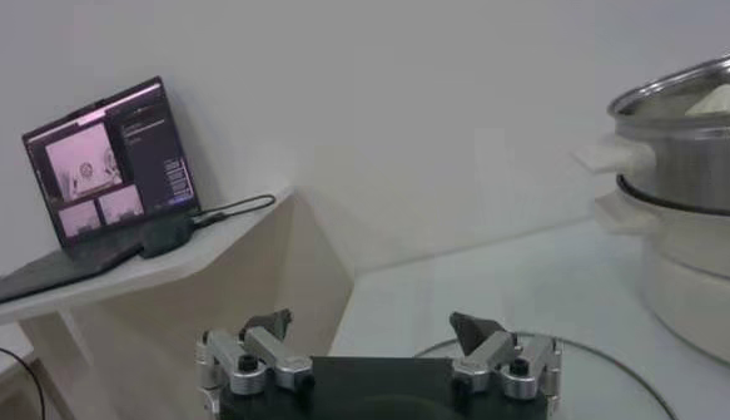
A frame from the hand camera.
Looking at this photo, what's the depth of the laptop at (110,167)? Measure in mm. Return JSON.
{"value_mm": 775}
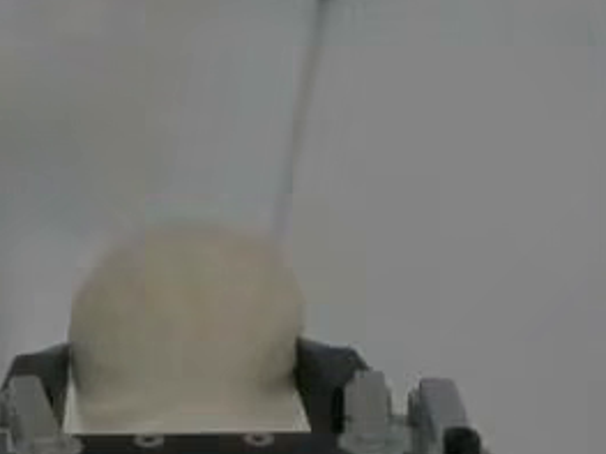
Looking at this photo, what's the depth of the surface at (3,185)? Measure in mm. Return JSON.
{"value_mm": 420}
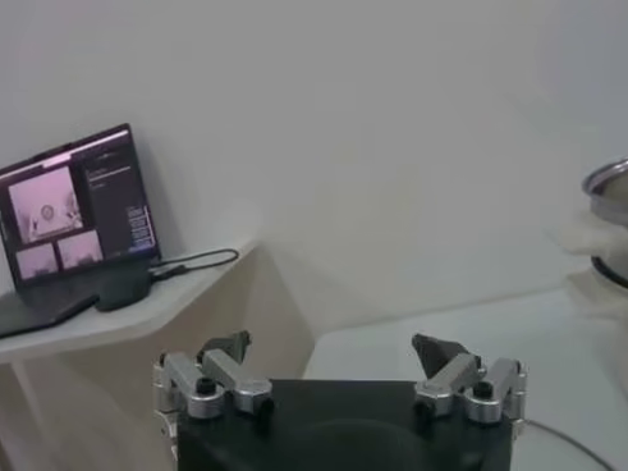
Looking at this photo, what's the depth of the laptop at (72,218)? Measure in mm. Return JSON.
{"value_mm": 791}
